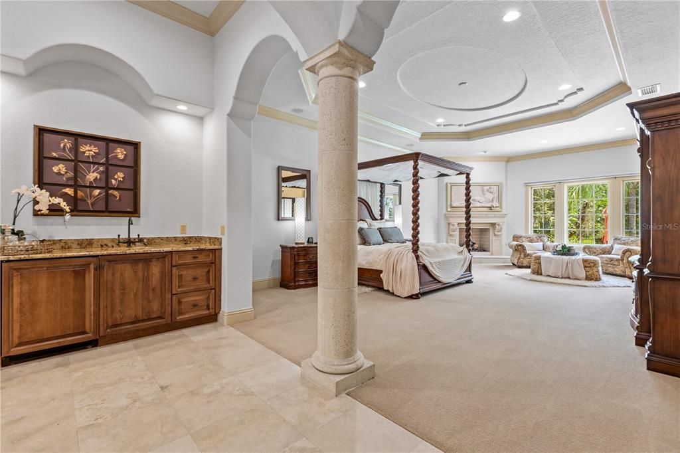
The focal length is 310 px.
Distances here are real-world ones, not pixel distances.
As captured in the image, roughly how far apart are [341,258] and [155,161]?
9.27ft

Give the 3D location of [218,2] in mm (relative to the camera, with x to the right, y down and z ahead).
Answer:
(-1327, -2454, 3441)

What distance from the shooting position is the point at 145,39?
3.32 metres

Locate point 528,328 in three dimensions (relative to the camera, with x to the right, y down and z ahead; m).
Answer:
(2.09, 1.13, 3.47)

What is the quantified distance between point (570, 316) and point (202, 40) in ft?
18.5

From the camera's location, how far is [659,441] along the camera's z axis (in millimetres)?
1651

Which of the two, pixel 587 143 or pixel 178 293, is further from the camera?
pixel 587 143

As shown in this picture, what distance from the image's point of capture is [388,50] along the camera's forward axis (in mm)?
3951

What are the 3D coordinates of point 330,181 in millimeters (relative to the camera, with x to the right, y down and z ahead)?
(-68, -321, 2217)

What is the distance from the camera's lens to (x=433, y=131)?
7500 millimetres

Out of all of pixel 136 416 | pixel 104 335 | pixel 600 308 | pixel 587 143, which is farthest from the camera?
pixel 587 143

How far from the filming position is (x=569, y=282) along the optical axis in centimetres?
601

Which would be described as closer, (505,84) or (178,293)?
(178,293)

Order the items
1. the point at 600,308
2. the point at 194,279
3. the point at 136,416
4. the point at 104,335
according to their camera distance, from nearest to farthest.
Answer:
the point at 136,416
the point at 104,335
the point at 194,279
the point at 600,308

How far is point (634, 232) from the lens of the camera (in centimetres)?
749

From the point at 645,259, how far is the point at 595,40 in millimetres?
2551

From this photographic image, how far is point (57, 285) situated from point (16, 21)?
7.52ft

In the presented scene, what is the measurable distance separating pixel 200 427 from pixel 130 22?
3800 mm

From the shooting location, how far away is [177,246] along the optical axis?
3.61m

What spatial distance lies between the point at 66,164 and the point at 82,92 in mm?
778

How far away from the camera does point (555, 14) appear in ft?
10.6

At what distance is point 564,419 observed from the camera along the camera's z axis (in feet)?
6.07

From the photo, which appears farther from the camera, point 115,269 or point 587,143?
point 587,143
